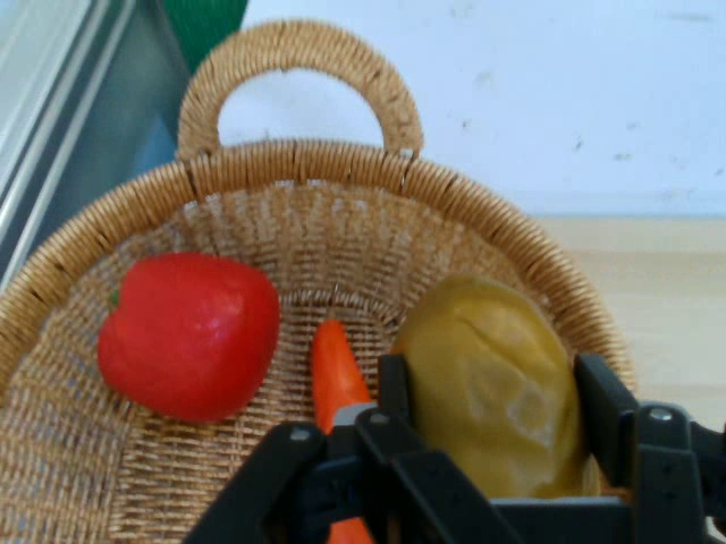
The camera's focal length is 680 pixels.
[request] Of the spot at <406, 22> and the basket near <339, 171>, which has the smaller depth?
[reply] That would be the basket near <339, 171>.
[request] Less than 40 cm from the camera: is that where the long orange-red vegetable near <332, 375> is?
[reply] Yes
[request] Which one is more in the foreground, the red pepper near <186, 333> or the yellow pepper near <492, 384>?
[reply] That would be the yellow pepper.
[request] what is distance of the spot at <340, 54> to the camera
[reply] The depth is 29.6 cm.
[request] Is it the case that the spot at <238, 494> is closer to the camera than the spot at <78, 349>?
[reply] Yes
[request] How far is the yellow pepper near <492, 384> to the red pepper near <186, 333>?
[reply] That's roughly 15.2 cm.
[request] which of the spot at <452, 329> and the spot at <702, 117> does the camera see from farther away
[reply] The spot at <702, 117>, it's more distant.
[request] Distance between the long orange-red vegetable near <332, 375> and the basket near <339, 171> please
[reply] approx 9.4 cm
